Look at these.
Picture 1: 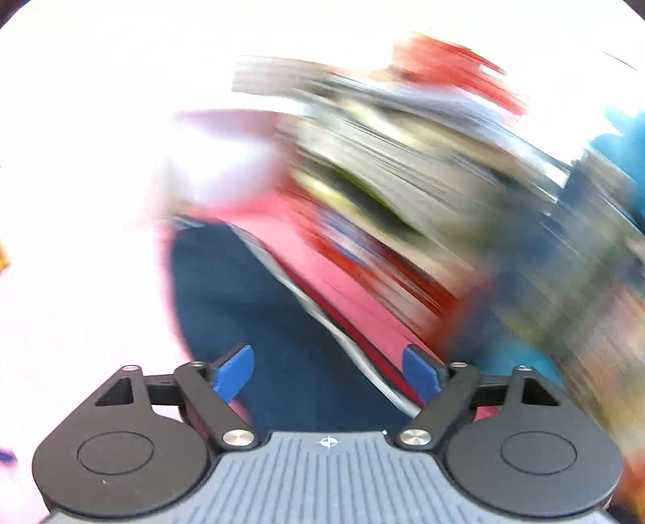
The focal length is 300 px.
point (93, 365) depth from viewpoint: 21.7 centimeters
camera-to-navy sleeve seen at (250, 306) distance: 31.5 centimeters
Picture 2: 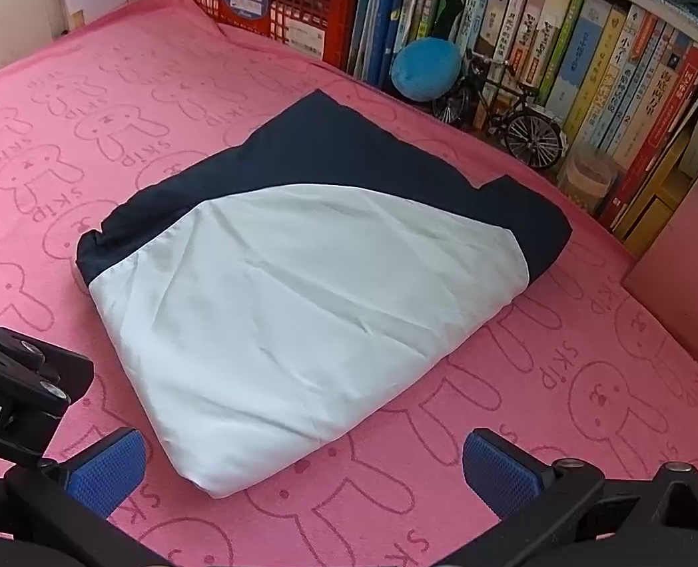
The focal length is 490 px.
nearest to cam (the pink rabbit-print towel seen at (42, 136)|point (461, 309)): point (461, 309)
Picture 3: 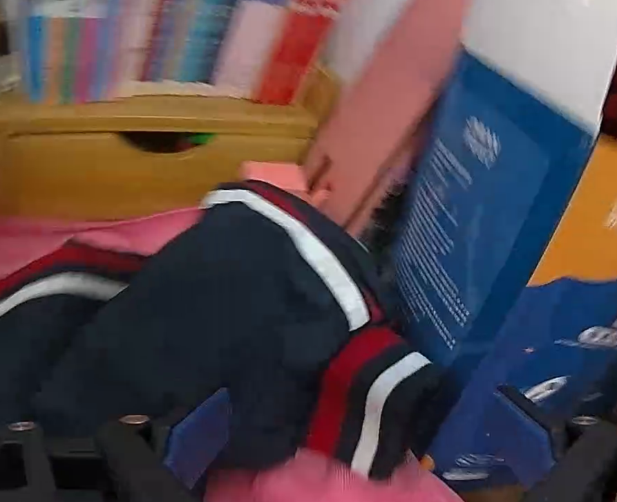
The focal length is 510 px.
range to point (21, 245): 27.9 centimeters
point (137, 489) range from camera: 6.6 centimeters
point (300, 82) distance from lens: 33.7 centimeters
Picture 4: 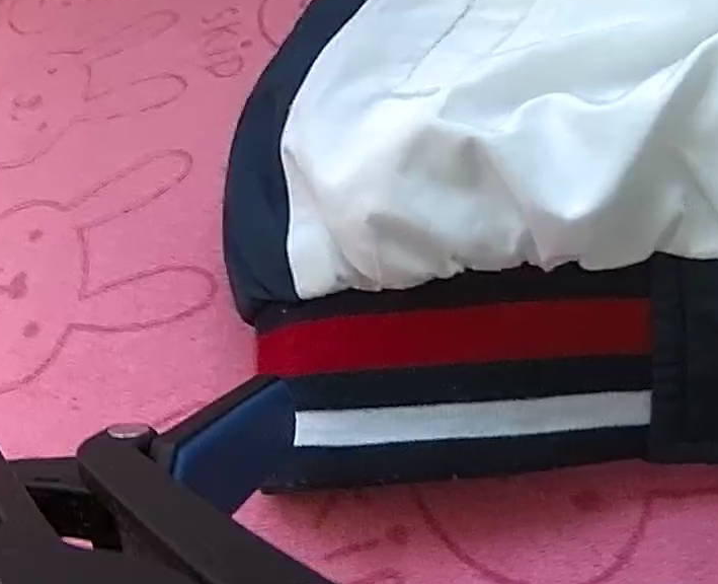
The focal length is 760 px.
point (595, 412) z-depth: 17.4 centimeters
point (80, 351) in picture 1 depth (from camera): 22.2 centimeters
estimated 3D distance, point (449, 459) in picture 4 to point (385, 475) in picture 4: 1.6 centimeters
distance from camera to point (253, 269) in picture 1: 35.3 centimeters
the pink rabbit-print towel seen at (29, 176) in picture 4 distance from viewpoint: 28.1 centimeters
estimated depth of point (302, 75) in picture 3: 33.4 centimeters
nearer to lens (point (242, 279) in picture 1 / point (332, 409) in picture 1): point (332, 409) in picture 1
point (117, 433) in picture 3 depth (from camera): 8.3 centimeters
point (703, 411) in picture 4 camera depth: 16.9 centimeters
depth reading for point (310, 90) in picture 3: 33.8 centimeters
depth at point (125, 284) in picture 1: 30.0 centimeters
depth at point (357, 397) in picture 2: 27.4 centimeters
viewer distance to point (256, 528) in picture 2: 25.3 centimeters
